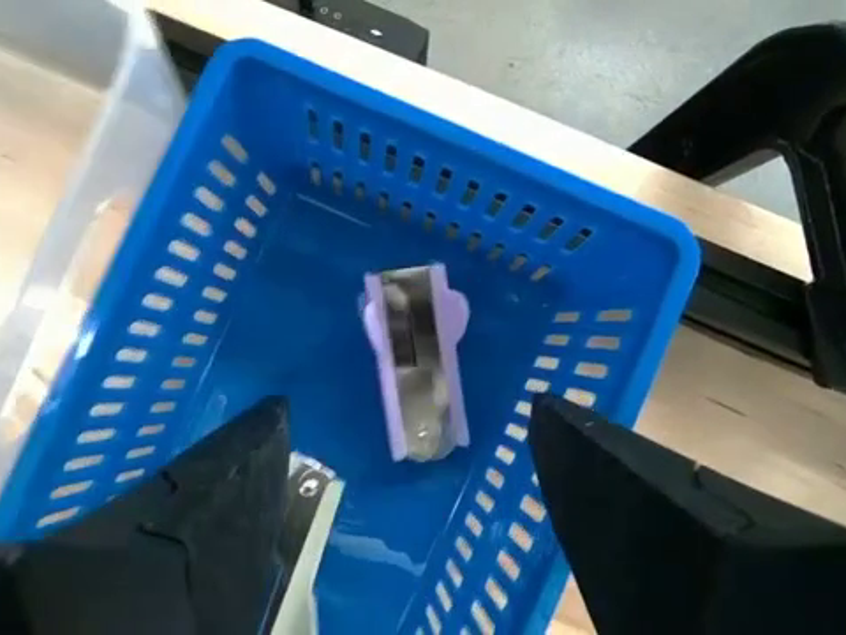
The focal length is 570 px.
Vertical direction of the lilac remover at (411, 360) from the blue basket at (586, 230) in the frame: down
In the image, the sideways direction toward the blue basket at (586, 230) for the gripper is right.
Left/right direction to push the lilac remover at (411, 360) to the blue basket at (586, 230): right.
